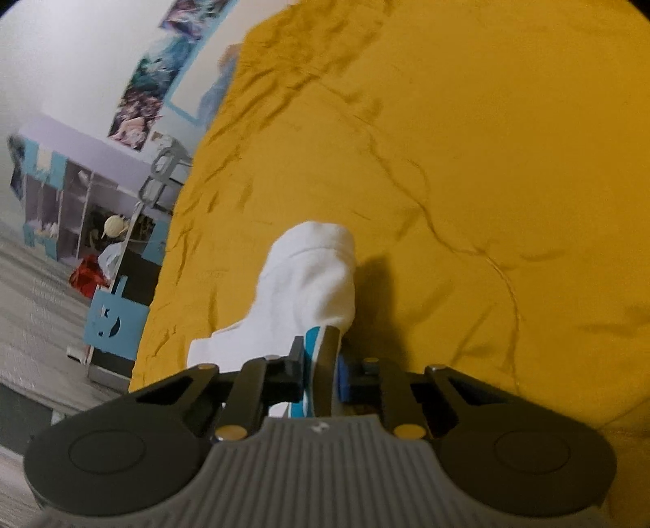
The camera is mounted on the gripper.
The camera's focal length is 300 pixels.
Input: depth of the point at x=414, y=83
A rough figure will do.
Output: 25 cm
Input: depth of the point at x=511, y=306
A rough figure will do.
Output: 12 cm
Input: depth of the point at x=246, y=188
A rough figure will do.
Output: 56 cm
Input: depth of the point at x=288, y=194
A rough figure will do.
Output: 38 cm
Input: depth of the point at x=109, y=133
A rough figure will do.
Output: 153 cm
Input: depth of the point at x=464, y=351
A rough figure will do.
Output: 13 cm
